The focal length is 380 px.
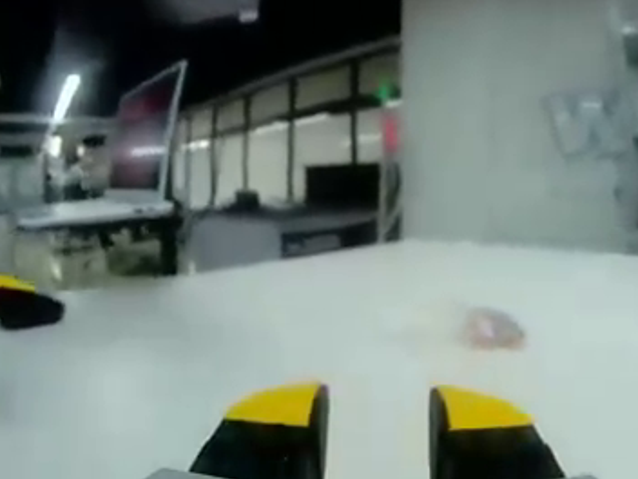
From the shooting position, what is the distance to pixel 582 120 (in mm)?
2335

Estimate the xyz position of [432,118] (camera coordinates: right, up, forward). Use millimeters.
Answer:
(940, 1009, 3009)

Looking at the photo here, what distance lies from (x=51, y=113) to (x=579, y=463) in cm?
507.4

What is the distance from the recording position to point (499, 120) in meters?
2.746

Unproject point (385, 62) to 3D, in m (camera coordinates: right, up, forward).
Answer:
(0.681, 1.894, 3.769)

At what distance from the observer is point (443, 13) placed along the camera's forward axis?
9.207ft

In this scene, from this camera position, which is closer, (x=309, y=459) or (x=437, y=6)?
(x=309, y=459)

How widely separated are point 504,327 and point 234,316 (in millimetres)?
335

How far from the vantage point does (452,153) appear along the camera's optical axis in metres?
2.959

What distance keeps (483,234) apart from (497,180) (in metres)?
0.457

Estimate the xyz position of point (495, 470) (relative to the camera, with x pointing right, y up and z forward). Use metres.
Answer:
(0.034, -0.049, 0.063)

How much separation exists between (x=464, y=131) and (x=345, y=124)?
164.2 cm

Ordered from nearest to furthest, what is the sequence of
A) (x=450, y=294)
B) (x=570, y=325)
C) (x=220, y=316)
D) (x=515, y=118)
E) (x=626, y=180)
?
(x=570, y=325), (x=220, y=316), (x=450, y=294), (x=626, y=180), (x=515, y=118)

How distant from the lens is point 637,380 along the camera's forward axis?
0.238m

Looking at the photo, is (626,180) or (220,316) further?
(626,180)

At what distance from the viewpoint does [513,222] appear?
8.975ft

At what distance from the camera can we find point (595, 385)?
0.824ft

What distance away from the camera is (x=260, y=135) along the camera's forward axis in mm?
4897

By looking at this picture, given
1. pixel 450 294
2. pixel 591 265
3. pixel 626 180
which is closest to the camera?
pixel 450 294

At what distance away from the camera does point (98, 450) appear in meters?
0.197

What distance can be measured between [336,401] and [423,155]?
3039 mm

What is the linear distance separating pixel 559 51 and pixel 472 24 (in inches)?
30.94

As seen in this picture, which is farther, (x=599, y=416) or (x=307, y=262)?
(x=307, y=262)
